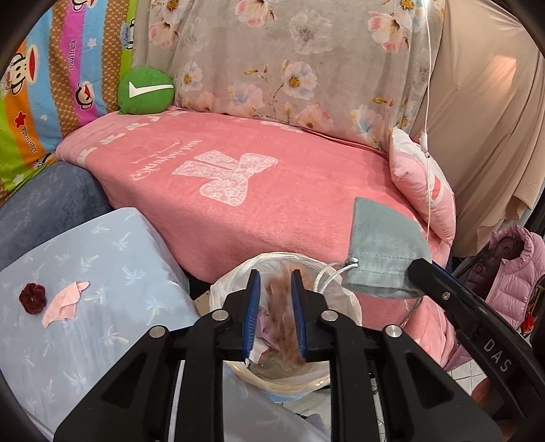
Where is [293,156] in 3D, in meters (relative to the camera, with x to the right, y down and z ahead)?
(0.054, -0.215, 0.662)

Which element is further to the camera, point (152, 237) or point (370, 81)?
point (370, 81)

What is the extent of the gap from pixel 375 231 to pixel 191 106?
118.9 cm

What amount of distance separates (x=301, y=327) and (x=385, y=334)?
0.033m

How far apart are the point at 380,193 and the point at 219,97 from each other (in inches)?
34.87

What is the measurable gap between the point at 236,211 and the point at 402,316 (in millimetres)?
447

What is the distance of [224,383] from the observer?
0.211 metres

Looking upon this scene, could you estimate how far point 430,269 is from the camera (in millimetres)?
110

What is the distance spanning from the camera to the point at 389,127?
0.725m

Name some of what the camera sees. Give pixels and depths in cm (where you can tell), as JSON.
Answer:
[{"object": "light-blue cushion", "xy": [109, 265], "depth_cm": 29.7}, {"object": "dark red scrunchie", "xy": [32, 298]}, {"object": "pink cloth scrap", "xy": [64, 302]}, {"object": "pouch", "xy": [385, 258], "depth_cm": 13.3}, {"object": "green round cushion", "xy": [146, 90], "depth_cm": 80.5}, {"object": "pink pillow", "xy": [422, 183], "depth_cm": 51.4}]

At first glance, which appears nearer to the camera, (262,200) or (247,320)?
(247,320)

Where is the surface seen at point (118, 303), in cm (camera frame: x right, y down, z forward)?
(-26.3, 13.4, 25.4)

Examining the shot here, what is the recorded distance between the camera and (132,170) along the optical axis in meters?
0.460

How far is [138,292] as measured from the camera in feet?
0.922

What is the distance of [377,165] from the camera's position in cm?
74.7

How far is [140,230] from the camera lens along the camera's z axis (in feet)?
1.258

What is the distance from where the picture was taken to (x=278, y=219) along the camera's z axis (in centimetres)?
42.8

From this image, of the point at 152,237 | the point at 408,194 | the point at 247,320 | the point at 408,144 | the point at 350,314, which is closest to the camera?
the point at 247,320
